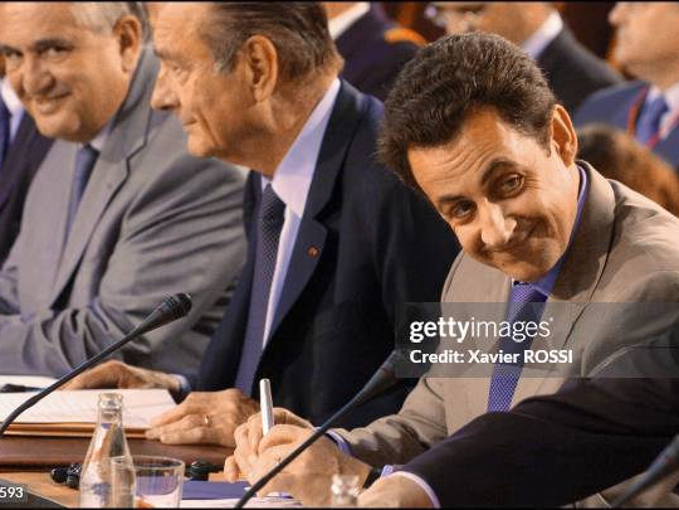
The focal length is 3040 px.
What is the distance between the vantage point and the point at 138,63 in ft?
32.2

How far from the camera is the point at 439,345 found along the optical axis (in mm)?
6122

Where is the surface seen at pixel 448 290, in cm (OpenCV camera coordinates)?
(22, 7, 601)

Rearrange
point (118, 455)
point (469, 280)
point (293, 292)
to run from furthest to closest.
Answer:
point (293, 292)
point (469, 280)
point (118, 455)

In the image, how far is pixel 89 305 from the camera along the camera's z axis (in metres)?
9.00

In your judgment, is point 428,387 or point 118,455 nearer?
point 118,455

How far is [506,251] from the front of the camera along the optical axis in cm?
524

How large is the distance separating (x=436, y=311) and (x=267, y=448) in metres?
1.44

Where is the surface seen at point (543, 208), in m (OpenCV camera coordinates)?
(0.35, -0.08, 5.15)

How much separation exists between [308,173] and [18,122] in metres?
4.40

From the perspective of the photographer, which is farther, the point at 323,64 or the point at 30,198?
the point at 30,198

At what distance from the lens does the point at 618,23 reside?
970 centimetres

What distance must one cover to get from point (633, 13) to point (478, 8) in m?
0.69

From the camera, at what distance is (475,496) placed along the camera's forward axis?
4372 mm

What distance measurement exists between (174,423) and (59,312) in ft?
8.34

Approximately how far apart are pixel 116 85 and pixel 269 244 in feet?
7.22

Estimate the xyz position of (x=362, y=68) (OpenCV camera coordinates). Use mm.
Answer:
(78, -620, 10118)

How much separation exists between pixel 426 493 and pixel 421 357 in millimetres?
2005

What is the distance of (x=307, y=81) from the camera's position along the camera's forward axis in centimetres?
763

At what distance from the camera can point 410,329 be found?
662cm

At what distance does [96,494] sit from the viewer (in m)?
4.23

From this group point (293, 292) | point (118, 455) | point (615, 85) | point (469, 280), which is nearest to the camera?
point (118, 455)
